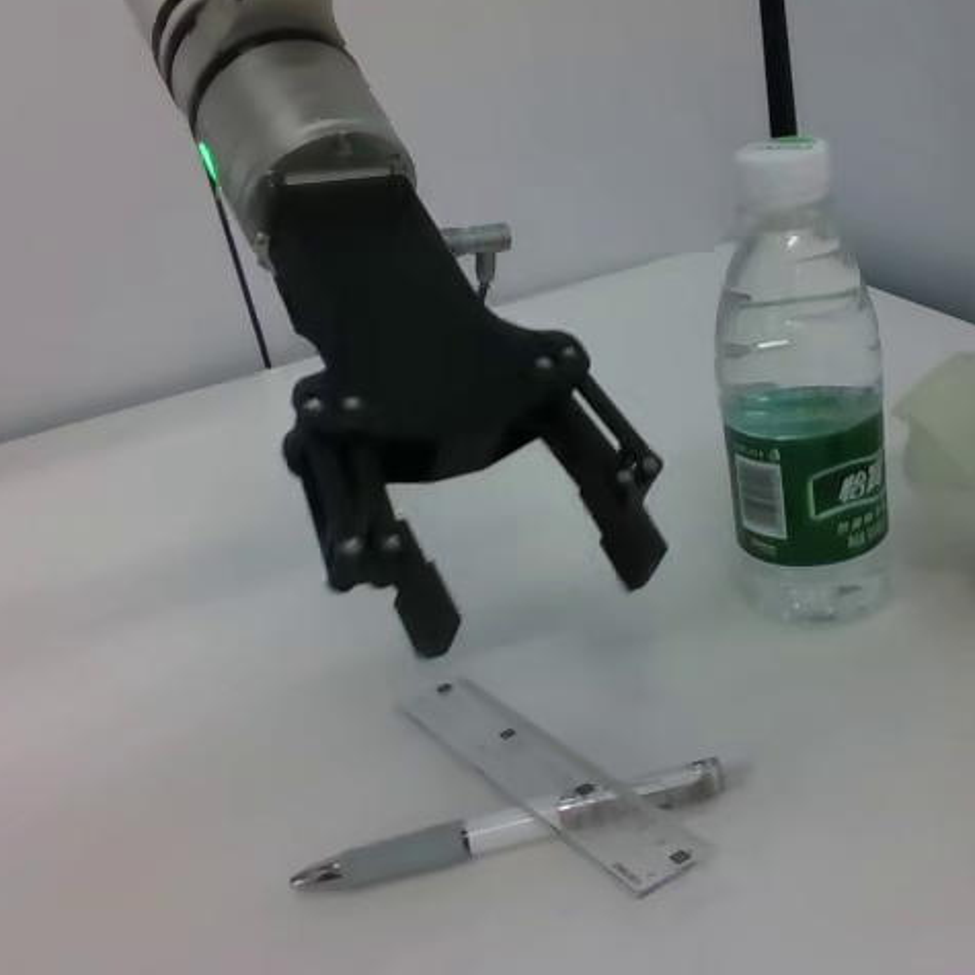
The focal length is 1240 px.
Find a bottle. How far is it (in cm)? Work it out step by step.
Position in the image: (799, 364)
Opposite edges: (790, 140), (809, 620)
Apparent span = sqrt((809 - 790)**2 + (620 - 140)**2) = 480 px
Actual span ~ 17.7 cm
Distance = focal length * actual span / apparent span = 1240 * 17.7 / 480 = 45.7 cm
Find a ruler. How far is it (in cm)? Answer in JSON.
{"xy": [635, 842], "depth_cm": 38.2}
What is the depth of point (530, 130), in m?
0.86
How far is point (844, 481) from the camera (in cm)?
44.2
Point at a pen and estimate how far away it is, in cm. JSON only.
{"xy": [430, 850], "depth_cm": 38.6}
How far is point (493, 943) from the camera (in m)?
0.36
